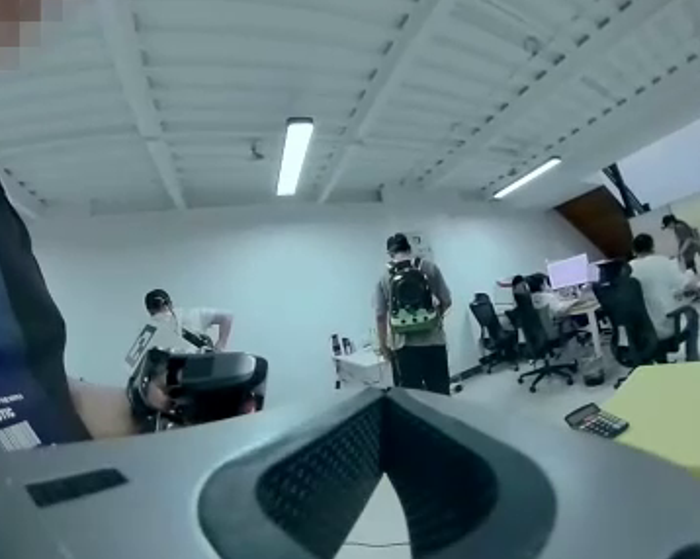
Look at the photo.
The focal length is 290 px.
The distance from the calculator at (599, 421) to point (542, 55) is 8.7 ft.
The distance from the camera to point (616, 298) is 5.5 ft.
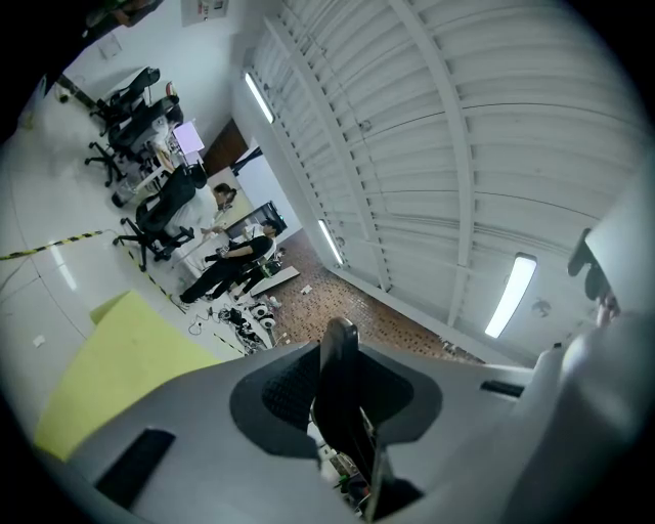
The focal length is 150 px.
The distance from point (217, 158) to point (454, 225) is 22.1 ft.
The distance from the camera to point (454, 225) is 4.7 ft.
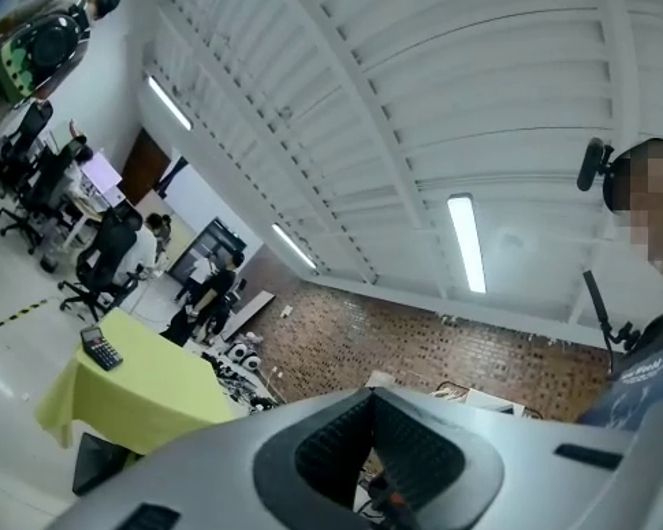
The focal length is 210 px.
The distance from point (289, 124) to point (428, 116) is 5.2 ft.
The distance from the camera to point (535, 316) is 5.5 ft.
